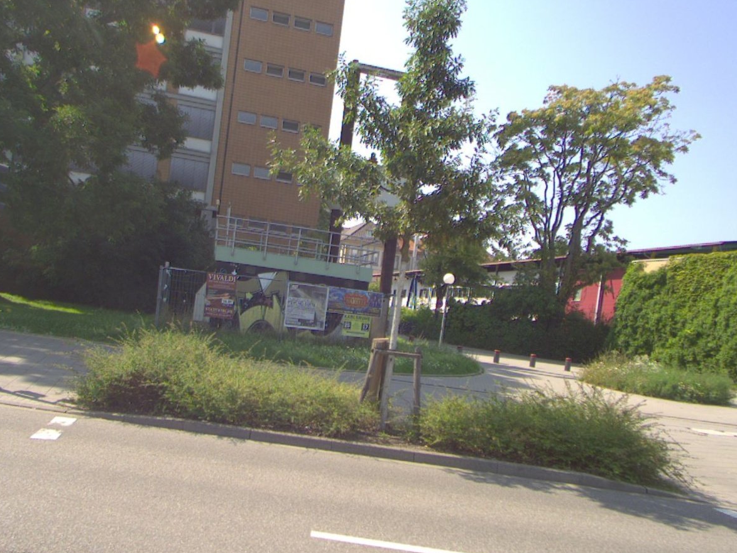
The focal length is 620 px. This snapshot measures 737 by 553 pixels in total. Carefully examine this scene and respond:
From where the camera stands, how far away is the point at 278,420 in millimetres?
7859

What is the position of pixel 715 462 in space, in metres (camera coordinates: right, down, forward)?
(5.39, 2.82, 10.20)

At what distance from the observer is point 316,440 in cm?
741

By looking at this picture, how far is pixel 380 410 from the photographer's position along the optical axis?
8564 millimetres

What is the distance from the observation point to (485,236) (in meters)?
8.41

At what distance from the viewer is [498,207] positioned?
28.5 feet

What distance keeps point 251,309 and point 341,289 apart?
2764 millimetres

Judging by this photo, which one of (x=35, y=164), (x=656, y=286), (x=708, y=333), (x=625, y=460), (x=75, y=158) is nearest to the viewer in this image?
(x=625, y=460)

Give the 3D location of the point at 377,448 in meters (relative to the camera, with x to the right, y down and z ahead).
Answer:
(0.10, 1.99, 7.41)

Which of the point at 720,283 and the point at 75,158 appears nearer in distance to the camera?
the point at 75,158

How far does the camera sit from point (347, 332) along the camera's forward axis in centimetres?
1783

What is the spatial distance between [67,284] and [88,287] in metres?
1.62

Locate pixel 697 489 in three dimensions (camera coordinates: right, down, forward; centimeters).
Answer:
(409, 258, 810)

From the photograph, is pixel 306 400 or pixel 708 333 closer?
pixel 306 400

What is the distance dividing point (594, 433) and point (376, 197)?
4.13 metres

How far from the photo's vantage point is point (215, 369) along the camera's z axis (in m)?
8.03

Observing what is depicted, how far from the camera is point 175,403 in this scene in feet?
24.6

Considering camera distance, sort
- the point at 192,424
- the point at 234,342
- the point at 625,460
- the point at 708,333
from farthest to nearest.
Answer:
1. the point at 708,333
2. the point at 234,342
3. the point at 625,460
4. the point at 192,424

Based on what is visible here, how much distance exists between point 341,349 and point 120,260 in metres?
11.4

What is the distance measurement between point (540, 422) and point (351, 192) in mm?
3718

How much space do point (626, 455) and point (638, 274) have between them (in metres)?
28.2

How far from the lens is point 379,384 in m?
8.71

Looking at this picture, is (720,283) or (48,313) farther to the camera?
(720,283)
